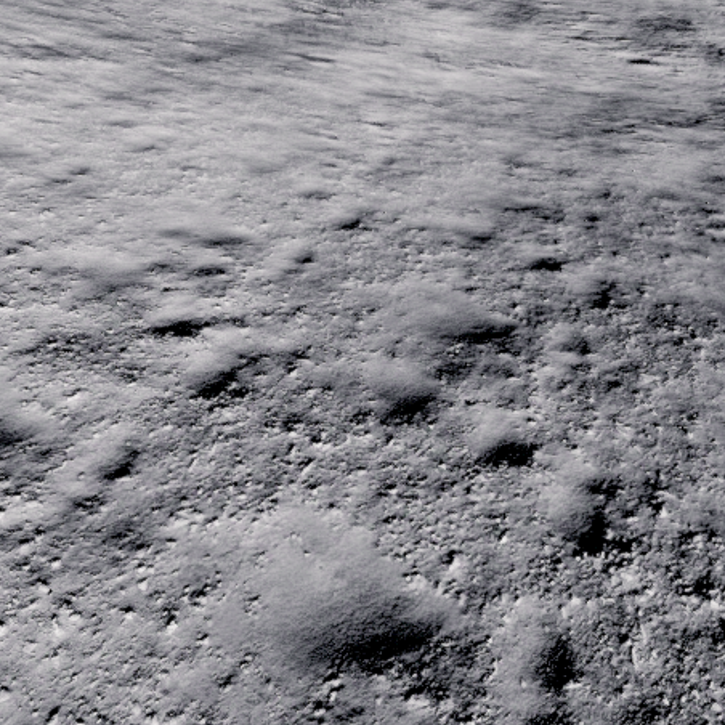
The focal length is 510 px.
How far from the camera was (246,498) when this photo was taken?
4.80 m

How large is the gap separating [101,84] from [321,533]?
1085 centimetres

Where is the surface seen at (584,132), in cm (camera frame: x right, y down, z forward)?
(574, -599, 1335)

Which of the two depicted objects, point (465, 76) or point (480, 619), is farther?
point (465, 76)

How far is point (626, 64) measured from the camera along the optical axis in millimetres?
18925

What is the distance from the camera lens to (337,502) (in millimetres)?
4895

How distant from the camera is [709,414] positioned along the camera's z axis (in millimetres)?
6446

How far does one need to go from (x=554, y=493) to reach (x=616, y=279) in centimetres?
463

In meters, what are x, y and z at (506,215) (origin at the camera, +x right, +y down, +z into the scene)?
(2.65, -2.73, 9.54)

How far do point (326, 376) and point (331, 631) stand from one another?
2.76 m

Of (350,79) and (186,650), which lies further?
(350,79)

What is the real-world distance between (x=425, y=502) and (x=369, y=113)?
10.3m

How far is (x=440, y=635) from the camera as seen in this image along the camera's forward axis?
419 cm

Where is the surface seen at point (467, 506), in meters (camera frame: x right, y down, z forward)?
(1.01, 1.39, 5.07)

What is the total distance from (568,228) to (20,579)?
31.0 ft

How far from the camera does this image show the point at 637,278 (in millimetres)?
8545

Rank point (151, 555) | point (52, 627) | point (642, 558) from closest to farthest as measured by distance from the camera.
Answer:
point (52, 627)
point (151, 555)
point (642, 558)

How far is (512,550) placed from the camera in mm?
4804

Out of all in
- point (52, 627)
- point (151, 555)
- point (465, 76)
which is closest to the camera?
point (52, 627)

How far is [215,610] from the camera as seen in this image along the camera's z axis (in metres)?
4.08

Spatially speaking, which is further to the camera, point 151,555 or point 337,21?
point 337,21

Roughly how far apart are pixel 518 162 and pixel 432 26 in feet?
37.4

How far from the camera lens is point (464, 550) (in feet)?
15.5
